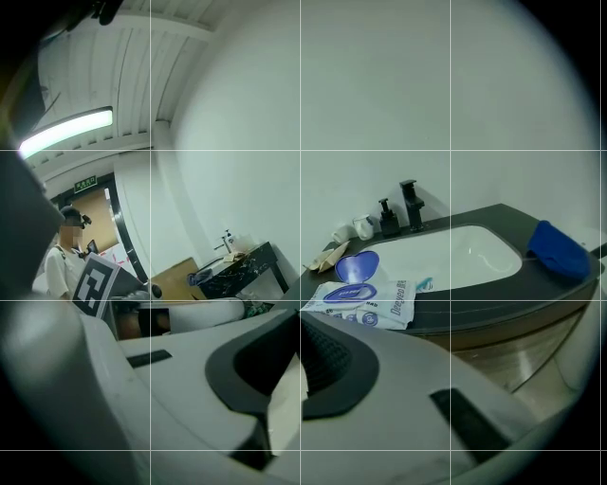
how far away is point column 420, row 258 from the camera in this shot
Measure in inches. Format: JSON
{"value_in": 16.5}
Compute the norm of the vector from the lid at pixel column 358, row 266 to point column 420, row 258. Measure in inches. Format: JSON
{"value_in": 11.7}
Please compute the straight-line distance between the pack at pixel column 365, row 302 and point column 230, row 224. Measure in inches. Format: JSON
{"value_in": 44.8}
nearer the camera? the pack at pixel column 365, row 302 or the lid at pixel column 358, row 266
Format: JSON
{"value": "pack"}
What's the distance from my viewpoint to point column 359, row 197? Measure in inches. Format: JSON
{"value_in": 22.1}
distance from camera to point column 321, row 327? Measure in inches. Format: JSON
{"value_in": 3.1}
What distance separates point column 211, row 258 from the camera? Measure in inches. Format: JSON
{"value_in": 57.6}
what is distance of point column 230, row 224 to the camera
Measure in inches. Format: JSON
{"value_in": 42.8}
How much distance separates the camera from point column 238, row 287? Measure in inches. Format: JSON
{"value_in": 27.5}
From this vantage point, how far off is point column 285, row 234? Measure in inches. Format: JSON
{"value_in": 33.0}
